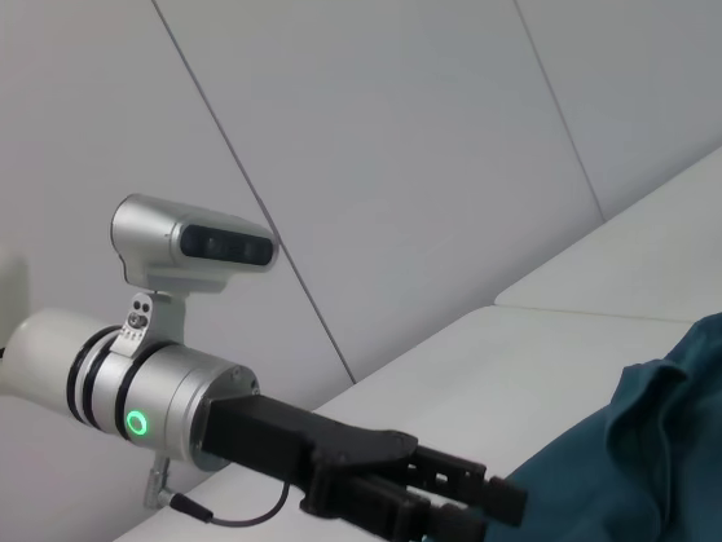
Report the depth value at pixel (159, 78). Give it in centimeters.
80.6 cm

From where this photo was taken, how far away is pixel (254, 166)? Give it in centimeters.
85.2 cm

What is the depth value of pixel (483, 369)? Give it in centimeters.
72.6 cm

